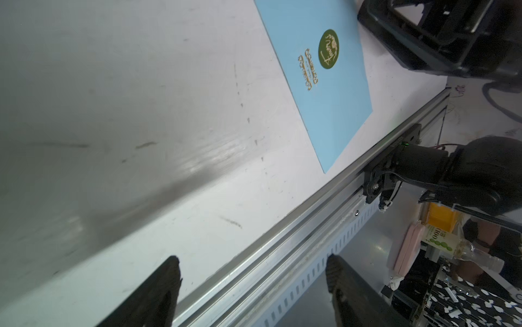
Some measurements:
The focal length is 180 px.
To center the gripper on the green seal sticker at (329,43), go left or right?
Right.
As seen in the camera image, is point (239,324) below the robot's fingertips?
Yes.
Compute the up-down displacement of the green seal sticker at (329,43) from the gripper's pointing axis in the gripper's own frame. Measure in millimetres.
Up 102 millimeters.
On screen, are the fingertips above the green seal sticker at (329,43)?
No.
